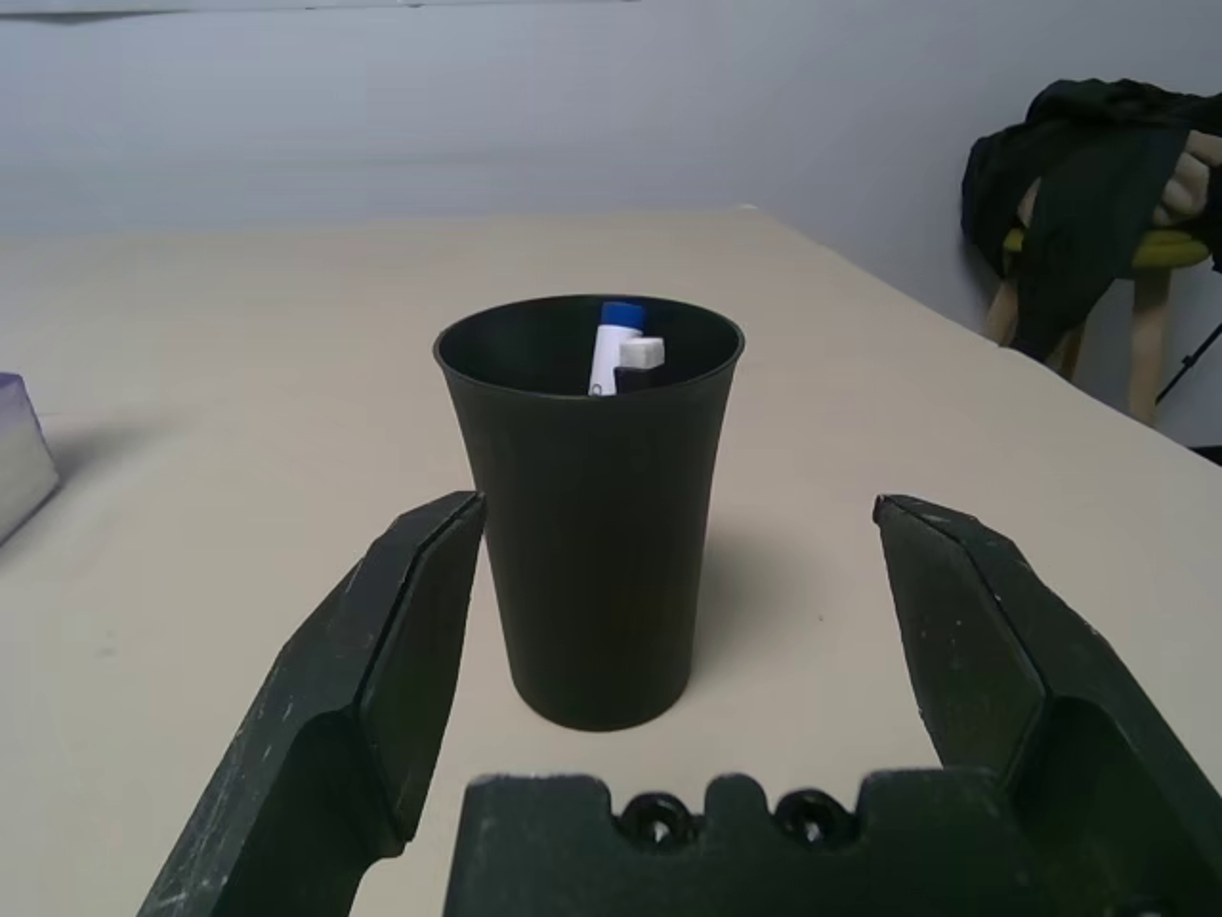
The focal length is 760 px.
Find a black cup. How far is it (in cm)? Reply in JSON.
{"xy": [589, 537], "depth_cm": 19.6}
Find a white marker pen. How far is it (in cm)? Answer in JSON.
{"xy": [610, 356], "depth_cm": 23.4}
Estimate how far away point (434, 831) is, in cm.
19.8
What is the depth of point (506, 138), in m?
1.310
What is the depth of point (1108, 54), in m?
1.414
